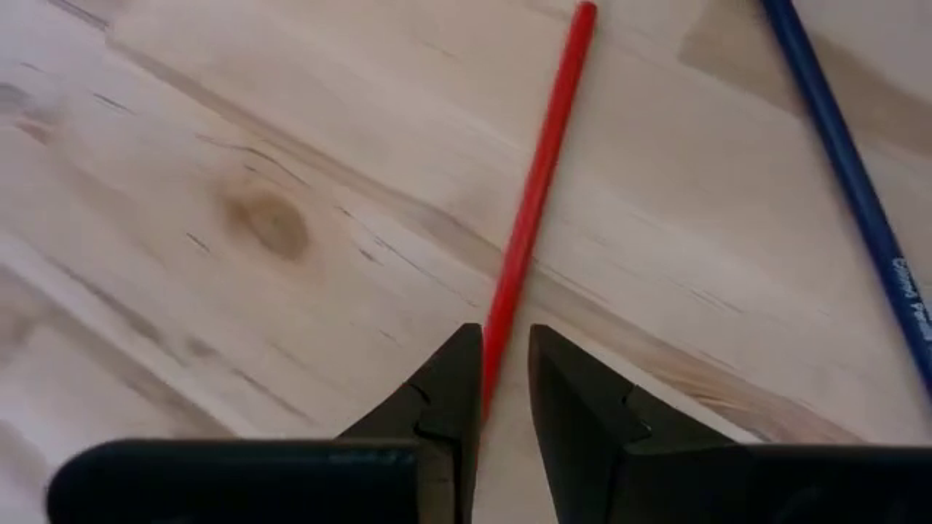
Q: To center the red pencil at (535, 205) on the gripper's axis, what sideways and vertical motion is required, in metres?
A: 0.011 m right, 0.022 m up
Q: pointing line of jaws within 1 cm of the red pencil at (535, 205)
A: no
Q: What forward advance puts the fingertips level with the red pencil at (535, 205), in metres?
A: 0.053 m
